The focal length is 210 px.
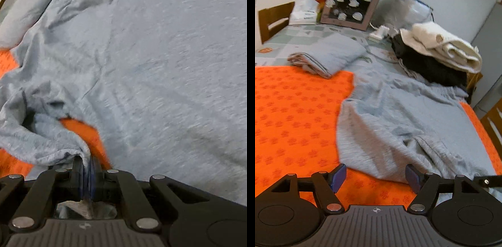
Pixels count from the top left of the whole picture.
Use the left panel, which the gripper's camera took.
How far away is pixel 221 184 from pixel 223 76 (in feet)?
0.266

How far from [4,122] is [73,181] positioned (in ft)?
0.354

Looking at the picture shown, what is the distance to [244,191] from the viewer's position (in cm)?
11.8

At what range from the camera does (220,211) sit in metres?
0.063

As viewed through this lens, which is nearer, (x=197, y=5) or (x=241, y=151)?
(x=241, y=151)

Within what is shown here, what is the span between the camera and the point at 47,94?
19.6 centimetres

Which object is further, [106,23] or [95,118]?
[106,23]

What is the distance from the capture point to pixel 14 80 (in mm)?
248

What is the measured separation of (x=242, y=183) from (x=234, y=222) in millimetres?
78

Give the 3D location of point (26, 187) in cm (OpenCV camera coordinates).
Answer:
(-3.9, 2.7, 7.7)

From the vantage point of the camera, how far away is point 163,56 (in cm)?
18.3

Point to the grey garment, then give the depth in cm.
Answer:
(190, 47), 17.3 cm

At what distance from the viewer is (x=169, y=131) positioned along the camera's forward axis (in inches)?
6.09

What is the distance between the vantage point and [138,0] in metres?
0.220

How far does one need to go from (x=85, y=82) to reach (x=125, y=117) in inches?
2.59

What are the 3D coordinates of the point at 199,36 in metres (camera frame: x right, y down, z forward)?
(0.072, -0.076, 0.172)

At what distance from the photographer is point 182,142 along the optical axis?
0.148m

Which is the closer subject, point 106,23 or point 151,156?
point 151,156
